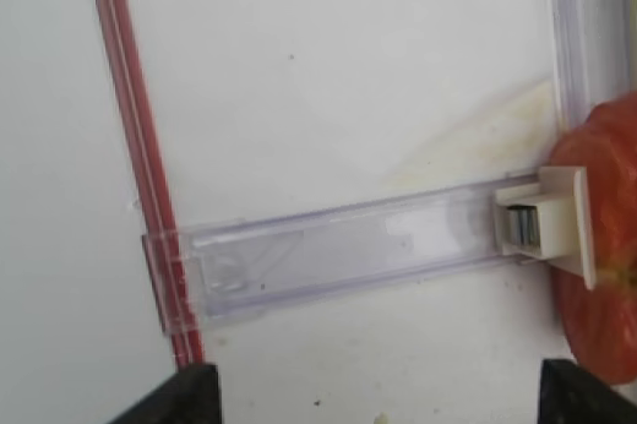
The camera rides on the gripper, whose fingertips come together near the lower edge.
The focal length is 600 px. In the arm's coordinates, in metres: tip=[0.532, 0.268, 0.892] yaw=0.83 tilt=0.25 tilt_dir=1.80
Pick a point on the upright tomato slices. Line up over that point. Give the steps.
Upright tomato slices: pixel (632, 239)
Where the gripper would land: (332, 285)
Offset right in the picture: about 0.090 m
Offset up in the picture: about 0.023 m
Picture right, in the arm's axes = (cos(yaw), sin(yaw)) = (cos(0.83), sin(0.83)) = (0.675, 0.738)
Picture up, in the arm's axes = (-sin(yaw), cos(yaw)) = (-0.738, 0.675)
Move = offset right * picture right + offset up * picture up = 0.090 * (0.675, 0.738) + 0.023 * (-0.738, 0.675) = (0.044, 0.082) m
New position = tip + move = (0.532, 0.268) + (0.044, 0.082) = (0.576, 0.350) m
Distance to move = sqrt(0.044^2 + 0.082^2) = 0.093 m
Lined up to begin with (within 0.02 m)? 0.093 >= 0.02, so no
